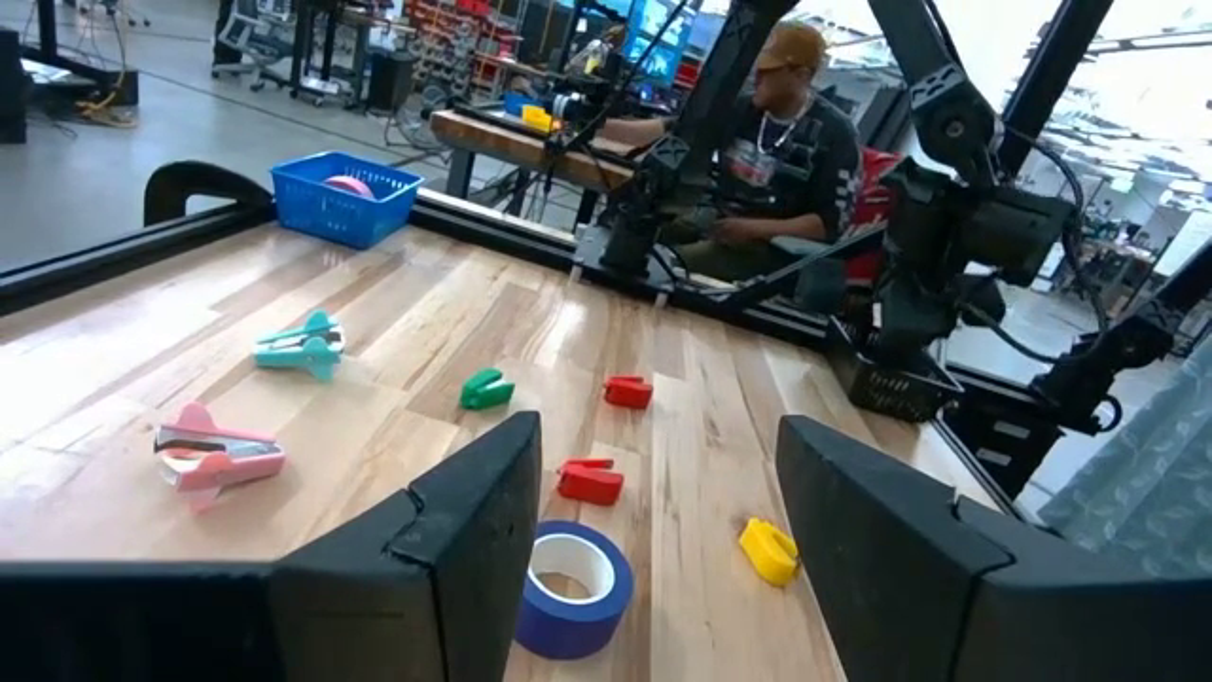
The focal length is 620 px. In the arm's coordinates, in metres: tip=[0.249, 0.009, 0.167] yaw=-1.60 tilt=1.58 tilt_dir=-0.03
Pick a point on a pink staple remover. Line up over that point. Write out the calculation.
Pink staple remover: pixel (213, 457)
Where the gripper would land: below the image
Offset right in the image: about -0.172 m
Offset up in the image: about 0.169 m
Image right, in the arm's axes = (cos(yaw), sin(yaw)) = (cos(-1.60), sin(-1.60)) = (-0.029, -1.000)
Image up, in the arm's axes = (-sin(yaw), cos(yaw)) = (1.000, -0.029)
Move = offset right * image right + offset up * image up = -0.172 * (-0.029, -1.000) + 0.169 * (1.000, -0.029) = (0.174, 0.167) m
Goal = tip + move = (0.249, 0.009) + (0.174, 0.167) = (0.423, 0.176) m
Distance to move = sqrt(0.174^2 + 0.167^2) = 0.241 m
Lined up to begin with (within 0.02 m)? 0.241 >= 0.02, so no
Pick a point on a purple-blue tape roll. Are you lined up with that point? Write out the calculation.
Purple-blue tape roll: pixel (565, 626)
Where the gripper would land: below the image
Offset right in the image: about 0.015 m
Offset up in the image: about 0.118 m
Image right, in the arm's axes = (cos(yaw), sin(yaw)) = (cos(-1.60), sin(-1.60)) = (-0.029, -1.000)
Image up, in the arm's axes = (-sin(yaw), cos(yaw)) = (1.000, -0.029)
Move = offset right * image right + offset up * image up = 0.015 * (-0.029, -1.000) + 0.118 * (1.000, -0.029) = (0.118, -0.018) m
Goal = tip + move = (0.249, 0.009) + (0.118, -0.018) = (0.367, -0.009) m
Distance to move = sqrt(0.118^2 + (-0.018)^2) = 0.119 m
Lined up (within 0.02 m)? 0.119 >= 0.02, so no
